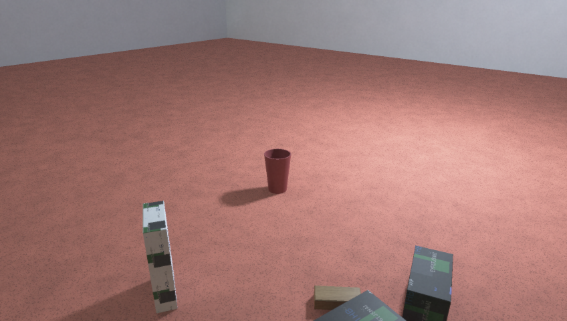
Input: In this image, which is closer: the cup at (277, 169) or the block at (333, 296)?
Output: block
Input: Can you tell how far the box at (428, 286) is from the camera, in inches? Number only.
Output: 26.5
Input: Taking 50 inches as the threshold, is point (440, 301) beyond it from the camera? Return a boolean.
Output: False
